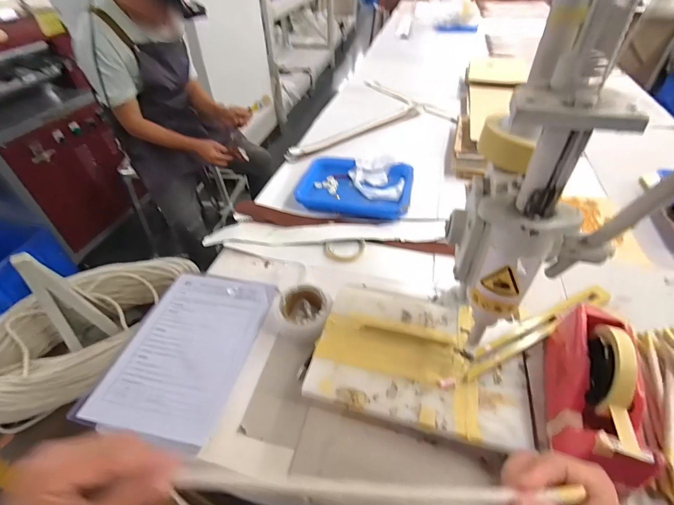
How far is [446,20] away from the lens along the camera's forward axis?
1.940 m

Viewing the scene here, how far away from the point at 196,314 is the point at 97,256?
1237mm

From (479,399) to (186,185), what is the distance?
1162 millimetres

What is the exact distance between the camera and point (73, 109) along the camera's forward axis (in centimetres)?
137.7

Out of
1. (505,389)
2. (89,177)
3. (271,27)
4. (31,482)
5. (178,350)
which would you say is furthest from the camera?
(271,27)

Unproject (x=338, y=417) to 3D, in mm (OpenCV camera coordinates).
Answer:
(3, 241, 499)

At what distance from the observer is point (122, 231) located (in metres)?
1.604

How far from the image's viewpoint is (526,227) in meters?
0.300

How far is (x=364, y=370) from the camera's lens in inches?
19.30

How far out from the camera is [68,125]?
138.9 centimetres

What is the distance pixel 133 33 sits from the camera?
1.081m

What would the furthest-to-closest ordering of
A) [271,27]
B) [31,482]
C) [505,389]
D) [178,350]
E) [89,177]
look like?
[271,27], [89,177], [178,350], [505,389], [31,482]

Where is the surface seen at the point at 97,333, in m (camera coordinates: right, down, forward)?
(-0.666, 0.225, 0.949)

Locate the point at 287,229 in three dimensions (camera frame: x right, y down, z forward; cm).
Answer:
(-11.6, -5.3, 79.4)

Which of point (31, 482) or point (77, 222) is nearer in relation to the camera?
point (31, 482)

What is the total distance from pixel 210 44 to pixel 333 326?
1.848 metres

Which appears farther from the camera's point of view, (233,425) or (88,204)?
(88,204)

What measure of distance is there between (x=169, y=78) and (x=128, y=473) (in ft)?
4.291

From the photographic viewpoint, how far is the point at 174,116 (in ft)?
4.079

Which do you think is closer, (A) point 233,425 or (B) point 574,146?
(B) point 574,146

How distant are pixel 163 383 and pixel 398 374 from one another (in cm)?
36.8

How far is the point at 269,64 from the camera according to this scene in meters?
2.175

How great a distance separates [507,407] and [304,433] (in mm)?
277
